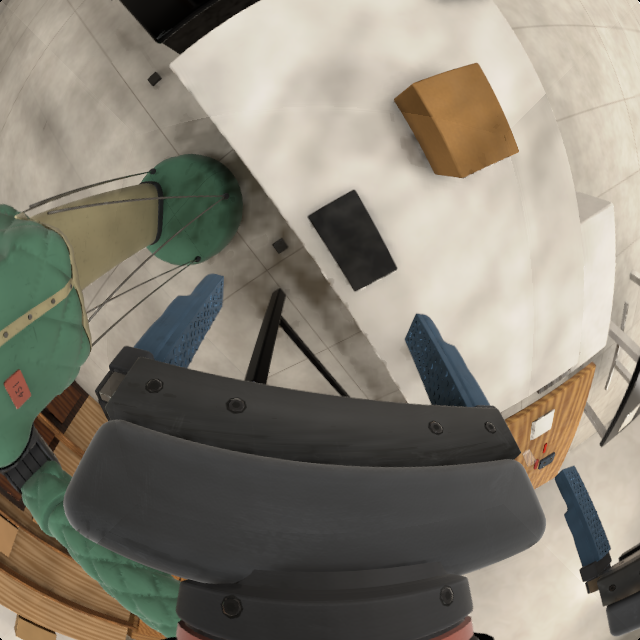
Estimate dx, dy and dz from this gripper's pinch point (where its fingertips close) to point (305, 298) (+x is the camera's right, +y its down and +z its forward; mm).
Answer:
(-79, -110, 1314)

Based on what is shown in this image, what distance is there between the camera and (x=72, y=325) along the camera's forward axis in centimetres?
35.7

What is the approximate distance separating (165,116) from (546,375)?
197.1 cm

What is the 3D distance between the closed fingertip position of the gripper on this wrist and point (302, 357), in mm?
1554

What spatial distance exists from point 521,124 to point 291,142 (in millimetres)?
471

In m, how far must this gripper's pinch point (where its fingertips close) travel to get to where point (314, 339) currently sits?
1.464

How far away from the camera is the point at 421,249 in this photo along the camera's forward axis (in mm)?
501

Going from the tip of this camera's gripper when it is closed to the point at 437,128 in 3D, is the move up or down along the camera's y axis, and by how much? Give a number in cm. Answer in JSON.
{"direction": "up", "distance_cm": 26.5}

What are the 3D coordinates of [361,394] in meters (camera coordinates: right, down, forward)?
(0.295, 0.529, 1.867)

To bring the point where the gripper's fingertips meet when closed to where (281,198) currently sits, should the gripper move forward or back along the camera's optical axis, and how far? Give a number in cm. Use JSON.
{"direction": "forward", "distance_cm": 29.9}

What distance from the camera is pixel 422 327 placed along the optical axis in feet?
0.468

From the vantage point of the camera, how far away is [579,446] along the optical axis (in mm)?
2928

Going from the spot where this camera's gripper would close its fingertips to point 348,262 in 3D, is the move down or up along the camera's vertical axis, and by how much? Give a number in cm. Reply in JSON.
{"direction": "up", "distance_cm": 10.3}

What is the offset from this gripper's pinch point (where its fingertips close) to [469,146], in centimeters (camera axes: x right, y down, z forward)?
(21.9, -24.9, 14.8)

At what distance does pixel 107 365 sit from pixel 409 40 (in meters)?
2.598

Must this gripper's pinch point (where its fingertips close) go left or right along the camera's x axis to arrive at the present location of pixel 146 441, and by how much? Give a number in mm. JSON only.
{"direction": "left", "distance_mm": 34}

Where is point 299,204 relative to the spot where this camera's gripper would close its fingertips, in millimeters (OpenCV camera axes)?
(-37, -201, 305)

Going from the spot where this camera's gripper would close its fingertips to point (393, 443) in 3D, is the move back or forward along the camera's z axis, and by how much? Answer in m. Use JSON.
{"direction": "back", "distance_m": 0.096}

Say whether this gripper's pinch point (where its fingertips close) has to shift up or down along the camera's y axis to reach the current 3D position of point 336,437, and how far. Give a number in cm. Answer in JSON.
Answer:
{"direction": "down", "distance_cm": 3.2}

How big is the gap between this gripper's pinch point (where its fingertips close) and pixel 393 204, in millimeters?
390
